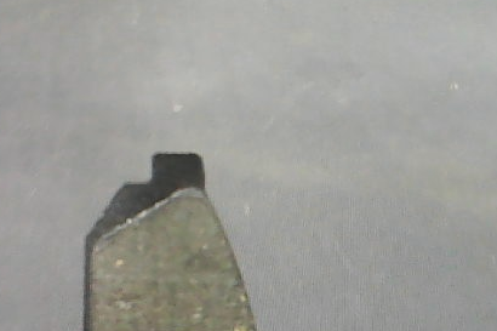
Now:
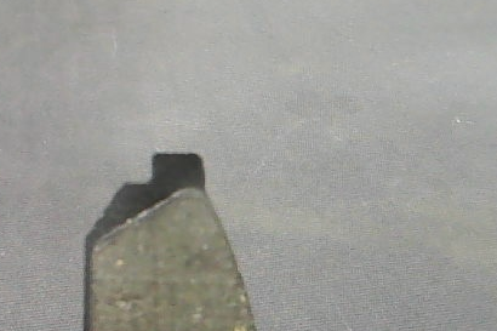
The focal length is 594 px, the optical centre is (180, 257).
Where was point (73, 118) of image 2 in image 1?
[96, 78]
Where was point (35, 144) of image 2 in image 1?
[62, 100]
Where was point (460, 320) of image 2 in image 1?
[448, 257]
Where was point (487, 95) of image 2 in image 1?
[486, 65]
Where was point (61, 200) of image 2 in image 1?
[85, 148]
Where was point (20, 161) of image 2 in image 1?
[47, 114]
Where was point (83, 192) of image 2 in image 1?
[105, 141]
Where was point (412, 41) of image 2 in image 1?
[417, 16]
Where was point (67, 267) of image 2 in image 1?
[91, 204]
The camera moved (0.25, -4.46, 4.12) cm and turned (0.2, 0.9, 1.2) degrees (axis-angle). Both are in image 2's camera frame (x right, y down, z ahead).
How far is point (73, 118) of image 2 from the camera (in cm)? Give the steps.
In image 1: (96, 78)
Lens distortion: small
Without the rotation = (96, 78) rotated by (-0.2, -0.9, -1.2) degrees = (83, 82)
Parallax in y = 82 - 118 = -36 px
Pixels from centre = 82 - 257 = -175 px
Depth = (focal length * move down - pixels from centre * move ahead) / parallax = (594 * (-4.46) - (-175) * 4.12) / (-36) = (-2649.24 - (-721)) / (-36) = -1928.24 / (-36) = 53.6 cm
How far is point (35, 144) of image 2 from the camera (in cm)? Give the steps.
In image 1: (62, 100)
Lens distortion: small
Without the rotation = (62, 100) rotated by (-0.2, -0.9, -1.2) degrees = (49, 104)
Parallax in y = 104 - 144 = -40 px
Pixels from centre = 104 - 257 = -153 px
Depth = (focal length * move down - pixels from centre * move ahead) / parallax = (594 * (-4.46) - (-153) * 4.12) / (-40) = (-2649.24 - (-630.36)) / (-40) = -2018.88 / (-40) = 50.5 cm
